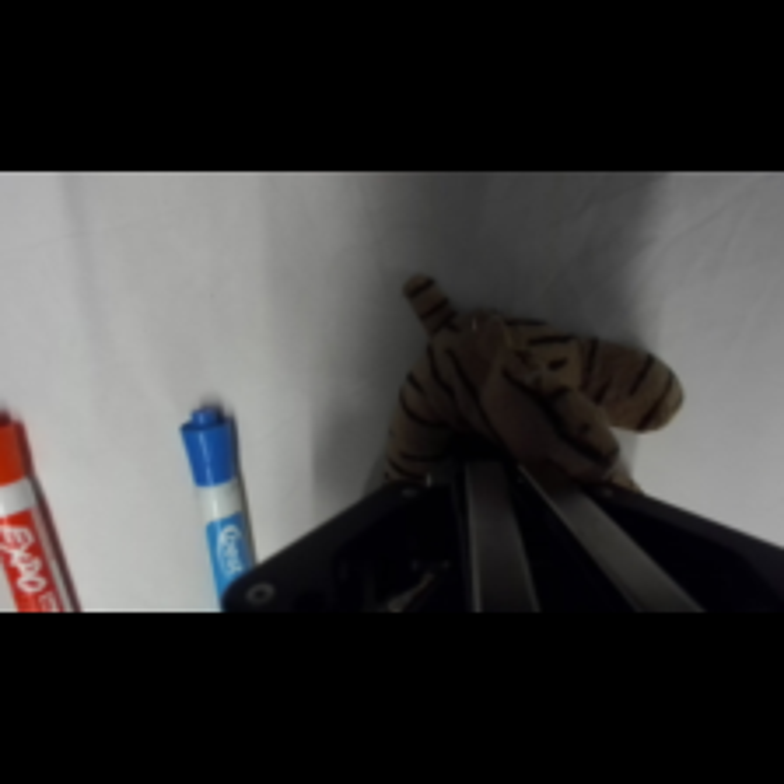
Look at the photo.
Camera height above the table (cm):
16.4
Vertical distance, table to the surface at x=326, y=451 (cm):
0.0
